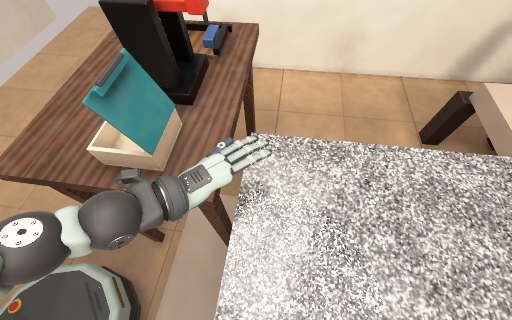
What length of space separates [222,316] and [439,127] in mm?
1654

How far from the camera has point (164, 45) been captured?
49.1cm

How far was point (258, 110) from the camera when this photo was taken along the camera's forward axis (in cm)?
175.0

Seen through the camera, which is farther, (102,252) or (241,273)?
(102,252)

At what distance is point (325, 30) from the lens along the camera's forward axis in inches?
66.25

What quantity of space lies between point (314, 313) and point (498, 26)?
2.251m

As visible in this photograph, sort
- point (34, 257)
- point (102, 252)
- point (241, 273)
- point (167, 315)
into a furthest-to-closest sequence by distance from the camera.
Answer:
point (102, 252), point (167, 315), point (241, 273), point (34, 257)

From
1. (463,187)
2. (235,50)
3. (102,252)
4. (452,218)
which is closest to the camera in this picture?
(452,218)

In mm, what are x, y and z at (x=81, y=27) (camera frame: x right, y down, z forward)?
(-1964, -1491, 2507)

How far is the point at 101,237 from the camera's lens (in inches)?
9.48

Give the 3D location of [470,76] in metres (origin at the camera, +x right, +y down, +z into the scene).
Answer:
(1.754, -0.683, 1.822)

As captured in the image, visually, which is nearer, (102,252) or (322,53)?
(102,252)

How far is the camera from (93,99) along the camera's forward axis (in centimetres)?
34.6

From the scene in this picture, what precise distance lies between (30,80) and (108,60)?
6.854 feet

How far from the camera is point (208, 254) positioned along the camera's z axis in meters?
1.195

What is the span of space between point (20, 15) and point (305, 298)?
3.583 meters

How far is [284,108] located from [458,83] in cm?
146.9

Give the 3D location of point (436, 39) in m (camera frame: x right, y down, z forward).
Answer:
(1.316, -0.879, 1.625)

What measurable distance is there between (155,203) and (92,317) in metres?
0.954

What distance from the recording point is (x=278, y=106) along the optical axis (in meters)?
1.767

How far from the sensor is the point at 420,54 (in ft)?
5.679

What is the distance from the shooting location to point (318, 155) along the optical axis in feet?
1.481

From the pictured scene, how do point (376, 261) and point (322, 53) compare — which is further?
point (322, 53)
